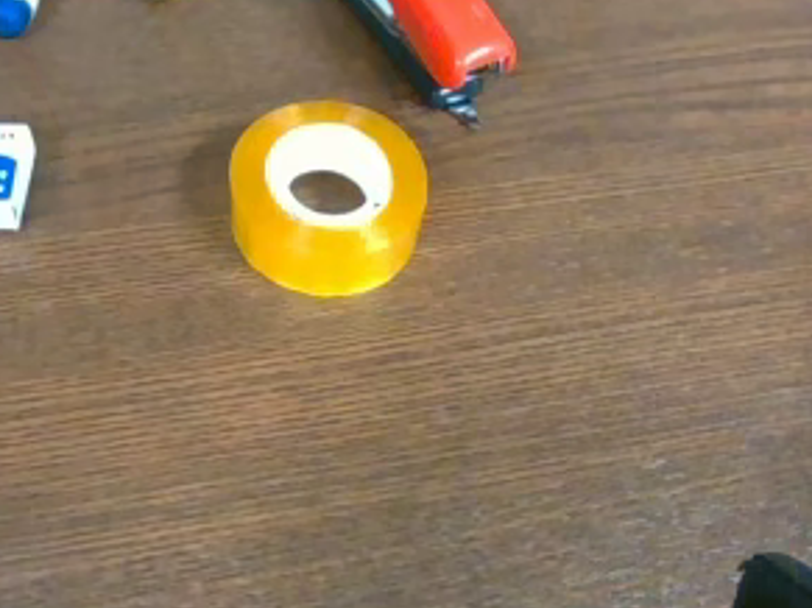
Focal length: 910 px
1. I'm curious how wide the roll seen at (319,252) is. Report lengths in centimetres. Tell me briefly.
The roll seen at (319,252): about 5.1 cm.
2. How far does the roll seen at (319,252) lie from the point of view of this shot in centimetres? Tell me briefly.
The depth is 23.5 cm.
